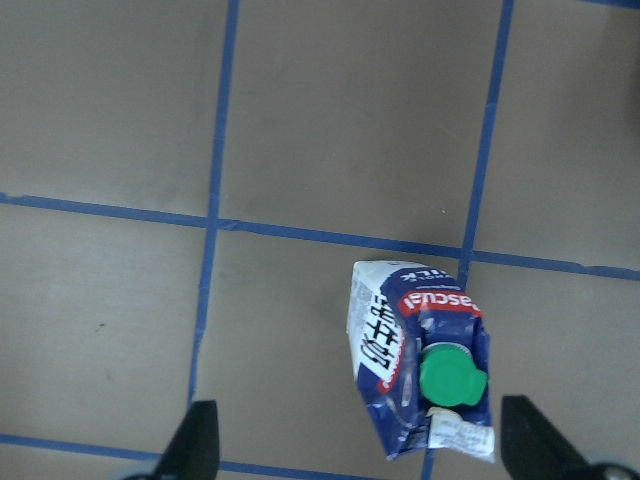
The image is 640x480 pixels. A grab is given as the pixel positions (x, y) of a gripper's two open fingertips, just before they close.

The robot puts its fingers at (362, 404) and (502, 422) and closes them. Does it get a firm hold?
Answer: Yes

